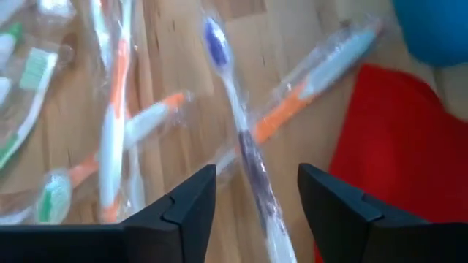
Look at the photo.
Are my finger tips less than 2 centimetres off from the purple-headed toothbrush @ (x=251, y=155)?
No.
